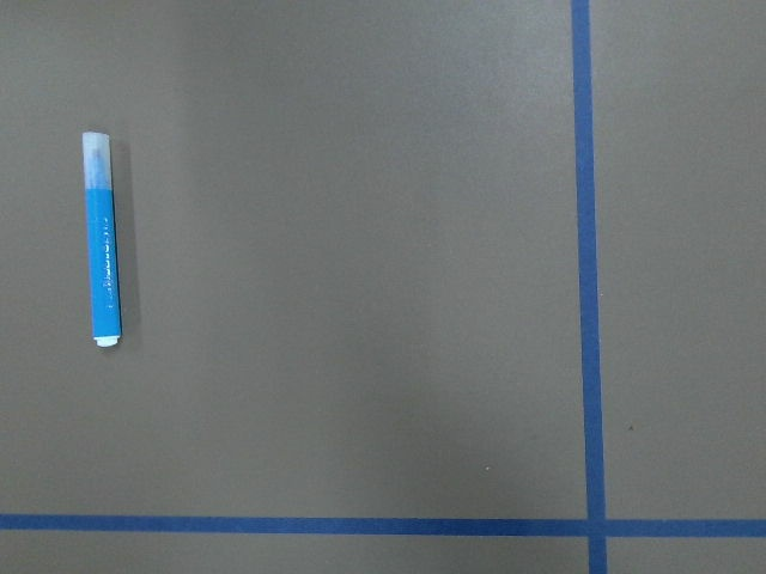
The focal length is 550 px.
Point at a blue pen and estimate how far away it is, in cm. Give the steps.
Location: (97, 158)
Opposite edges: (96, 132), (107, 346)
Span in the image = sqrt((107 - 96)^2 + (346 - 132)^2) = 214 px
Real span: about 13.4 cm
Depth = focal length * real span / span in the image = 550 * 13.4 / 214 = 34.4 cm
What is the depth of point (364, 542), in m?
0.334
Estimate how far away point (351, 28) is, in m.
0.338
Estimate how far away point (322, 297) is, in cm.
33.9
